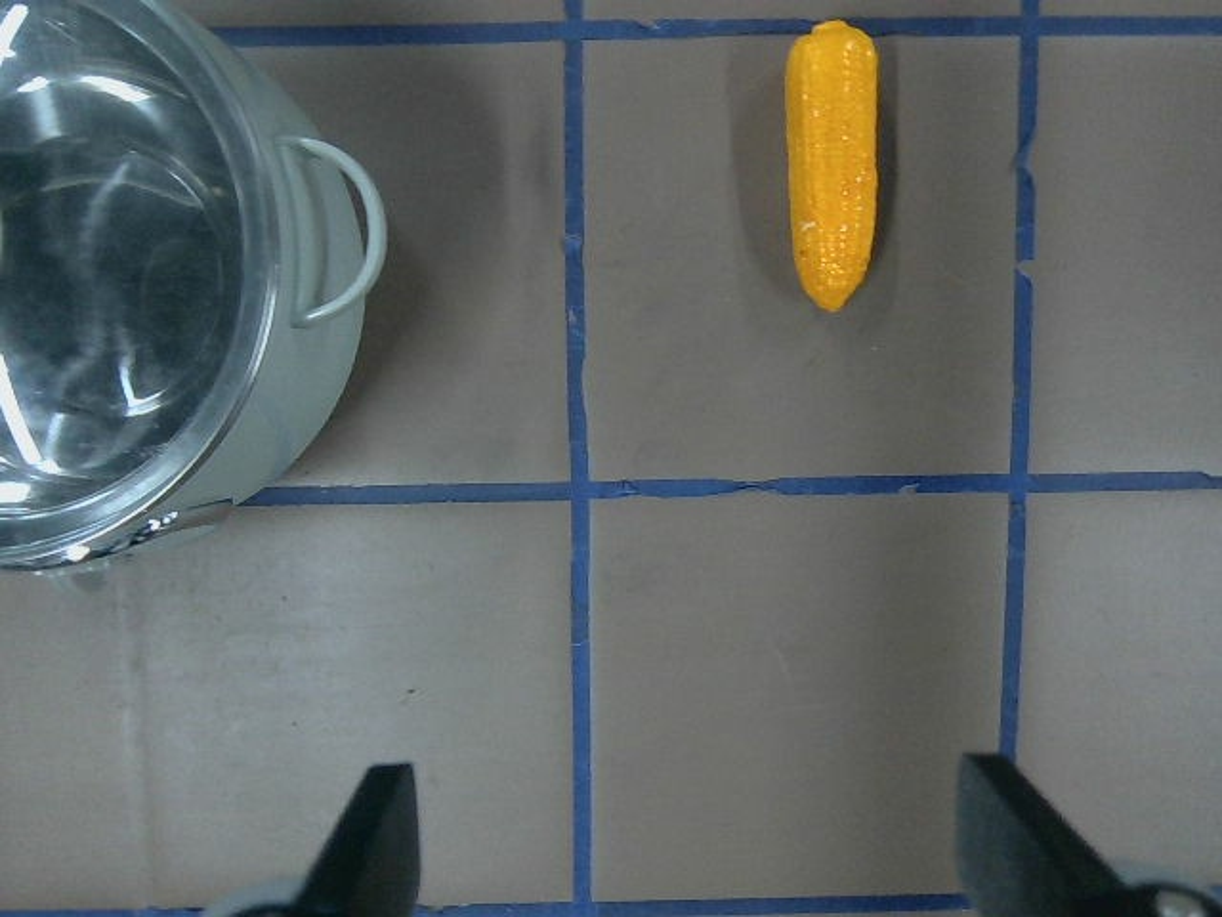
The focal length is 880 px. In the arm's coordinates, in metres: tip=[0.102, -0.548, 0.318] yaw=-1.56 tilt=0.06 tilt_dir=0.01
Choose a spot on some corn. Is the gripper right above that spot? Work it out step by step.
Corn: pixel (833, 62)
Going straight down, the gripper lands at: (640, 548)
Offset right in the picture ≈ 0.095 m
Offset up in the picture ≈ 0.238 m
Picture right, in the arm's axes = (cos(yaw), sin(yaw)) = (cos(-1.56), sin(-1.56)) = (0.011, -1.000)
Picture up, in the arm's axes = (-sin(yaw), cos(yaw)) = (1.000, 0.011)
Move = offset right × picture right + offset up × picture up = 0.095 × (0.011, -1.000) + 0.238 × (1.000, 0.011) = (0.239, -0.092) m
New position = tip + move = (0.102, -0.548) + (0.239, -0.092) = (0.341, -0.640) m
Distance to move = √(0.239² + (-0.092)²) = 0.256 m
Lined up (within 0.02 m)? 0.256 ≥ 0.02, so no
